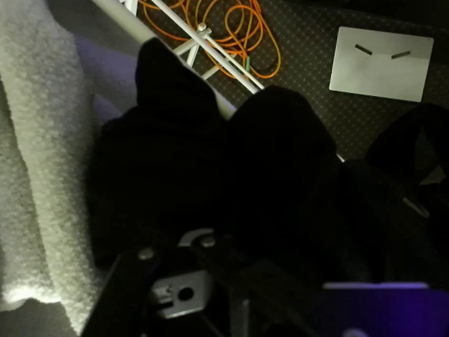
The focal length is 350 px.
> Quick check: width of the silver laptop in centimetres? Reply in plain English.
Measured across, the silver laptop comes to 19.8 cm.
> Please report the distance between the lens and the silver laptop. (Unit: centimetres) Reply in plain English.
The distance between the lens and the silver laptop is 112.4 cm.
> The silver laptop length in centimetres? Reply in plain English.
The estimated length of the silver laptop is 30.0 cm.
